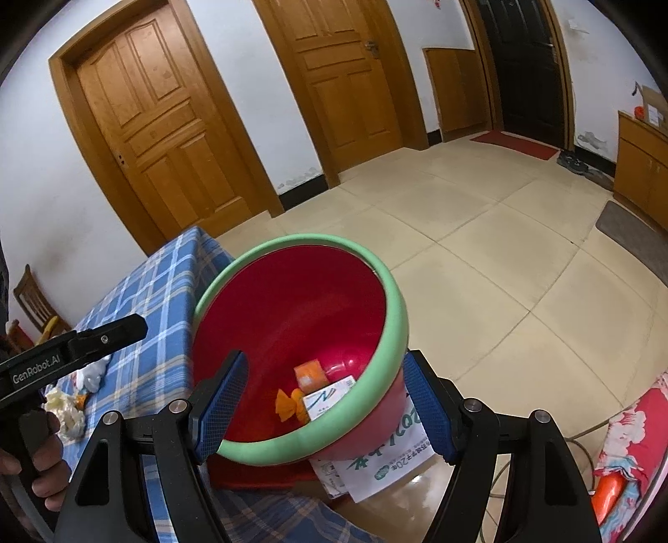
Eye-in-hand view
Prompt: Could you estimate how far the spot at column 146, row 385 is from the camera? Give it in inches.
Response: roughly 7.7 in

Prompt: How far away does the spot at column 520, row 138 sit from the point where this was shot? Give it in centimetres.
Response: roughly 158.9 cm

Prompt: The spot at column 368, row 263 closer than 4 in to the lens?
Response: nope

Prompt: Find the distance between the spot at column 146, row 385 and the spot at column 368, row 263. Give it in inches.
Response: roughly 10.0 in

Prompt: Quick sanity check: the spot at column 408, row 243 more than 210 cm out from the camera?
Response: nope

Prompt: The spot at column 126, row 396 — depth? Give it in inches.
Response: roughly 7.6 in

